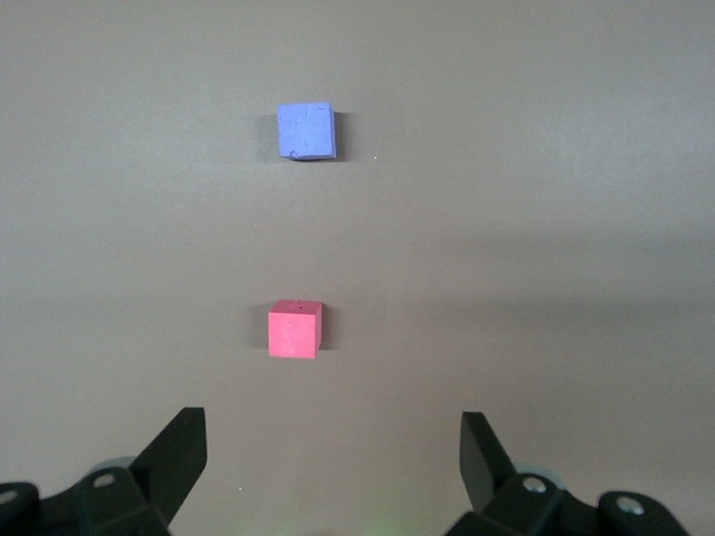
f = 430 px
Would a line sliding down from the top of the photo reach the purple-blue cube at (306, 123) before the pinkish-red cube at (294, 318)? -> yes
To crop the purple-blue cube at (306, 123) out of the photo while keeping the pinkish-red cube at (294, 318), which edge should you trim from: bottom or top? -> top
